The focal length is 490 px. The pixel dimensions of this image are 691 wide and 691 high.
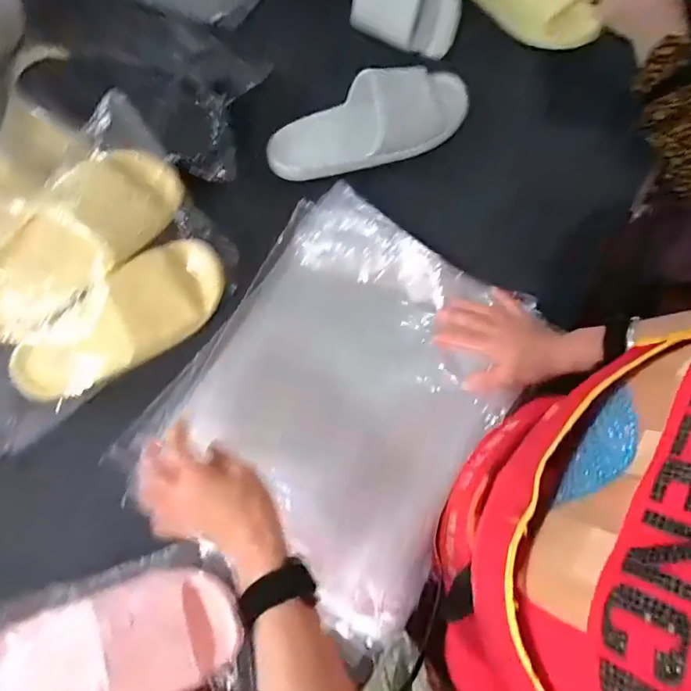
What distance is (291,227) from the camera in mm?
578

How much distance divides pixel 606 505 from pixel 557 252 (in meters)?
0.79

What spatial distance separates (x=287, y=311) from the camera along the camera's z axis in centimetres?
57.8

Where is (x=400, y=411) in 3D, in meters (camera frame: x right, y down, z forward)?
(0.066, 0.079, 0.583)

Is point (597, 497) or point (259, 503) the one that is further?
point (259, 503)

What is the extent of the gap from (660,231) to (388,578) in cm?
73.1

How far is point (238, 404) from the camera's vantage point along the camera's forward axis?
56.1 cm

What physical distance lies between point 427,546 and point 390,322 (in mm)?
256

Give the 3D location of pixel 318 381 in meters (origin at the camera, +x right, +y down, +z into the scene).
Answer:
(-0.032, 0.043, 0.582)

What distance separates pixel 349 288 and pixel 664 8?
0.63 metres

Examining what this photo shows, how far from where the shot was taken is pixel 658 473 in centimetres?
19.8

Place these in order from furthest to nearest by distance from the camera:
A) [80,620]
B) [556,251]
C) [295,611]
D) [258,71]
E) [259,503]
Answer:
[556,251]
[258,71]
[80,620]
[259,503]
[295,611]

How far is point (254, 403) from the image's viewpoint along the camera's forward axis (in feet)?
1.86

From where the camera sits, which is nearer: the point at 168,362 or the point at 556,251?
the point at 168,362

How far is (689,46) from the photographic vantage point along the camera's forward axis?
1.967 ft

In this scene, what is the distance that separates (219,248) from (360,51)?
340 millimetres

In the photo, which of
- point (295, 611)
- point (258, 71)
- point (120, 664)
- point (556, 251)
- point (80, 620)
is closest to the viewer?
point (295, 611)

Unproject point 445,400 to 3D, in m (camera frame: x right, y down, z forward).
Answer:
(0.118, 0.065, 0.576)

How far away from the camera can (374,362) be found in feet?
1.94

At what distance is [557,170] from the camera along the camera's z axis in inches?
30.13

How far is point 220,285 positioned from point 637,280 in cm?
75.9

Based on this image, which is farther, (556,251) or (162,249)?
(556,251)

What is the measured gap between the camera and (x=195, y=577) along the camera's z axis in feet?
1.65
